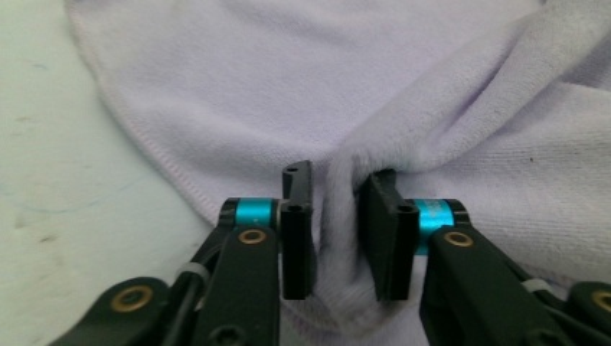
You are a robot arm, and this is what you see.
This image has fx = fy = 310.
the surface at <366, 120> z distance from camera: 15.2 cm
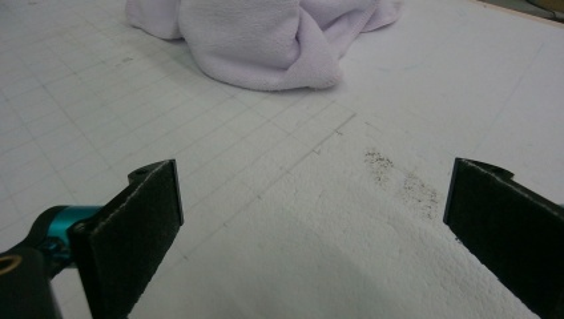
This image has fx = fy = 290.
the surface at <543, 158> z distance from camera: 17.9 cm
